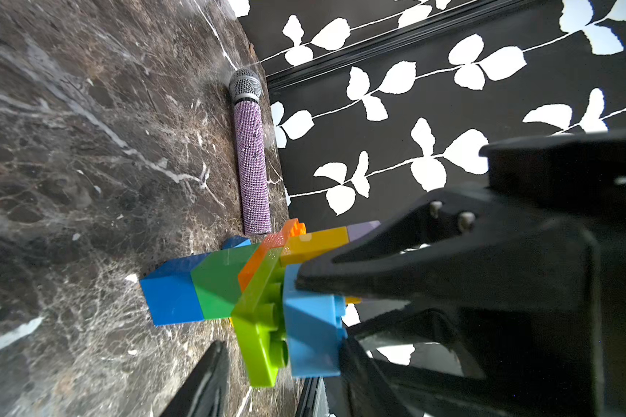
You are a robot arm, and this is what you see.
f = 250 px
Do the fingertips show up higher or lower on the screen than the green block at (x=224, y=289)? Lower
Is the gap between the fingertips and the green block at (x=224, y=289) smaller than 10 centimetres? Yes
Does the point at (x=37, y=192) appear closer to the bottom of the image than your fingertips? No
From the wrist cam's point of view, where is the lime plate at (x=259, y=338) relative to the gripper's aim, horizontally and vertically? Left: 0.8 centimetres, then up: 0.7 centimetres
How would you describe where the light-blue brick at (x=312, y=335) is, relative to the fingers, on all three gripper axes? Right: 1.2 centimetres, then up: 0.7 centimetres, then back: 0.0 centimetres
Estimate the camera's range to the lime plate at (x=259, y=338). Around 9.1 centimetres
